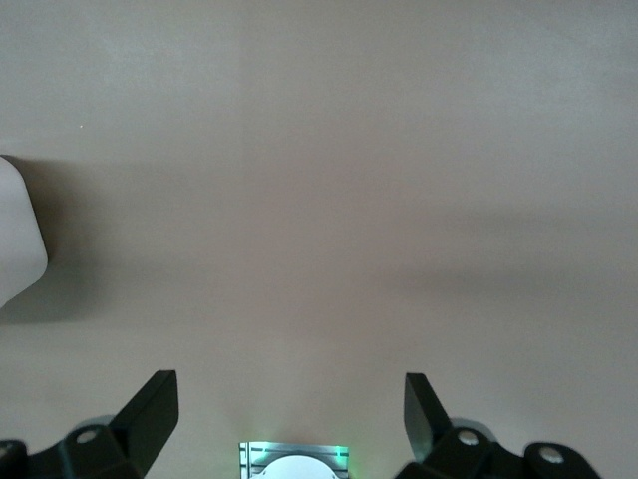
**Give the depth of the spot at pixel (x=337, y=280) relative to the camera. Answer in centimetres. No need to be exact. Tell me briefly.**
59 cm from the camera.

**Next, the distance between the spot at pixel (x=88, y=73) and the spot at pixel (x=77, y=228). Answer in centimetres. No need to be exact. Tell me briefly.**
22 cm or so.

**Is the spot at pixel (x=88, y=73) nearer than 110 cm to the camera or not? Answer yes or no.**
yes

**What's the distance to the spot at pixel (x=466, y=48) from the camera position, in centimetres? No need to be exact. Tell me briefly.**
Estimated at 48 cm.

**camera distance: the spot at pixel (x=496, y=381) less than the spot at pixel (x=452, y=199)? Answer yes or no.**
no

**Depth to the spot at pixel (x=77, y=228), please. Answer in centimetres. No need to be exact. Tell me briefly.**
57 cm from the camera.

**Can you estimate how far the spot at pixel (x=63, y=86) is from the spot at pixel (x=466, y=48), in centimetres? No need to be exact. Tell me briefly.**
Best guess: 53 cm.

